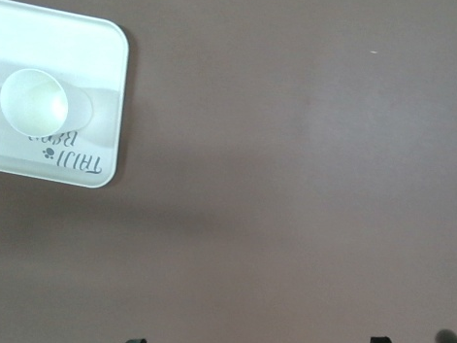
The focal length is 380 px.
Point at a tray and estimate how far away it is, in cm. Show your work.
Pixel: (87, 166)
Endpoints: (33, 177), (51, 9)
Apparent span = sqrt((51 - 33)^2 + (177 - 9)^2) = 169 px
Real span ≈ 22.4 cm
Distance = focal length * real span / apparent span = 380 * 22.4 / 169 = 50.4 cm
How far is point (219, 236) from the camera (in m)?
0.54
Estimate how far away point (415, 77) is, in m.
0.50
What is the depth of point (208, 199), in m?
0.53
